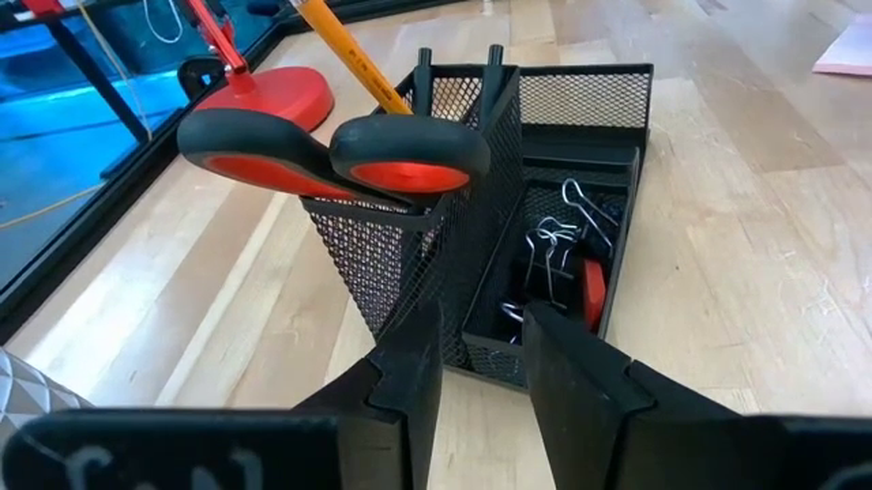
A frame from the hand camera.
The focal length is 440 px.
1. If I slice the image with a vertical cut through the gripper, which piece, left or right, would contain the red eraser at pixel (593, 293)?
right
2. Leave the leftmost of the two items and take the other. Which one gets taken, the red eraser at pixel (593, 293) or the red-handled scissors at pixel (334, 151)?
the red eraser
3. Cropping slivers off the image's lower edge, which object is lost sooner, the red eraser at pixel (593, 293) or the red-handled scissors at pixel (334, 151)?
the red eraser
4. Trimming the picture strip by strip from its top, does the red eraser at pixel (593, 293) survive longer than the red-handled scissors at pixel (334, 151)?
yes
